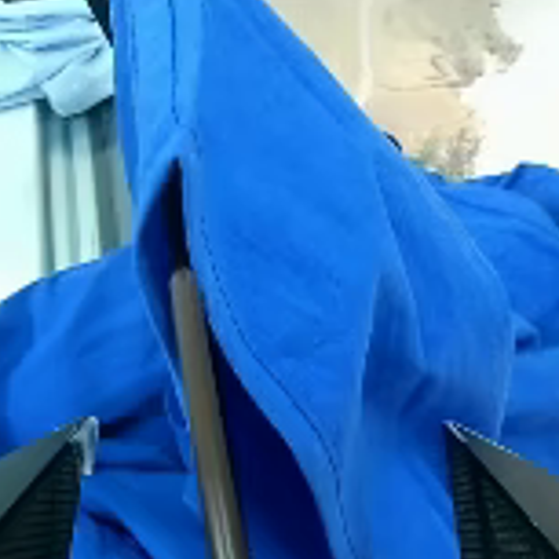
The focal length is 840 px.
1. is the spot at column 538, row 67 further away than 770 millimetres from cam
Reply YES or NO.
NO
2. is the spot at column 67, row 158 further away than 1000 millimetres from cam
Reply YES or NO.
NO
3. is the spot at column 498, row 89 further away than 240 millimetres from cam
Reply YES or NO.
YES
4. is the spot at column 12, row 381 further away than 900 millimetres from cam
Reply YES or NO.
NO
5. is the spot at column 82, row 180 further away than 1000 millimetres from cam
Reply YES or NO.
NO
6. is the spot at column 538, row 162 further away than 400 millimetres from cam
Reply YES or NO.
YES
